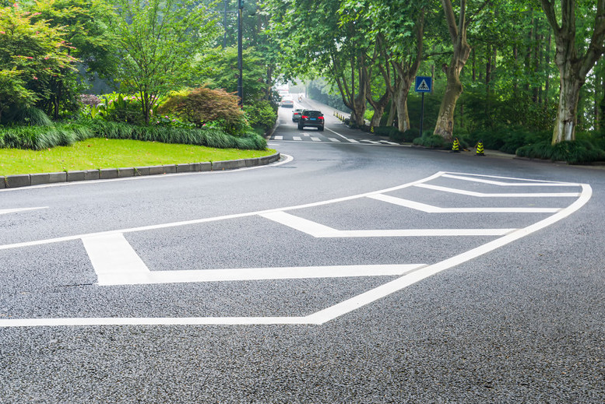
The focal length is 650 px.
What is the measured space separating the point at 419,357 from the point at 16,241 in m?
4.66

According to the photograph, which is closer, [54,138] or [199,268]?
[199,268]

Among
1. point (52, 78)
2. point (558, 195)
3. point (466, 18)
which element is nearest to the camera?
point (558, 195)

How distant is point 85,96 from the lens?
86.5 ft

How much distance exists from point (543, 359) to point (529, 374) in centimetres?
29

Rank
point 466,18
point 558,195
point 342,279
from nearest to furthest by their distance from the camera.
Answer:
point 342,279, point 558,195, point 466,18

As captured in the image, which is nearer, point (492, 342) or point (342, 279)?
point (492, 342)

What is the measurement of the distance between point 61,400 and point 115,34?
62.5 ft

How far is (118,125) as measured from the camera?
20.4 metres

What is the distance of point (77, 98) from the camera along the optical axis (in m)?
21.4

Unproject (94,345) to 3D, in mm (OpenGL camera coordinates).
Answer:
(-1235, -852, -3835)

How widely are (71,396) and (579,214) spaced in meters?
8.23

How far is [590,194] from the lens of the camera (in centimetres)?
1219

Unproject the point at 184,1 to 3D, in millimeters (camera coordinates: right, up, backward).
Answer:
(-3740, 6359, -20837)

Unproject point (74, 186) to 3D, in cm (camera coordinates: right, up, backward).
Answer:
(-419, 28, -1195)

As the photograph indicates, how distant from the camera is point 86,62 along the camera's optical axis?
69.0 feet

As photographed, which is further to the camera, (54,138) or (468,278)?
(54,138)

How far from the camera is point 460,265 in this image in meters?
6.11

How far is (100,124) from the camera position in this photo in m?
19.9

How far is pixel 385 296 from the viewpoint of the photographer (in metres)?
5.01

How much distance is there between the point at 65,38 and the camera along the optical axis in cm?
1971

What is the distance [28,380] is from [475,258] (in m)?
4.43

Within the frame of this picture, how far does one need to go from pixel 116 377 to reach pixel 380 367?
4.68 ft
